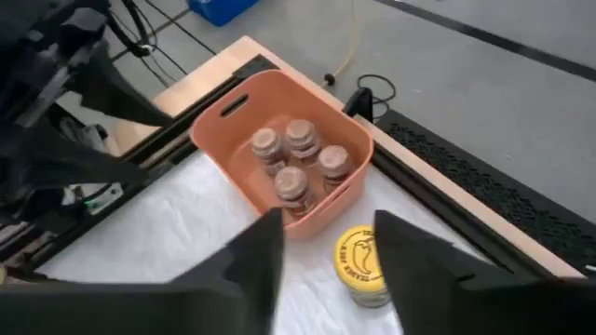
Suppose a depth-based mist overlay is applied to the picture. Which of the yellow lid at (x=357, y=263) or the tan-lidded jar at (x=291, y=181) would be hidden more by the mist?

the tan-lidded jar

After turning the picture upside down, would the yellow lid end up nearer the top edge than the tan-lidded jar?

yes

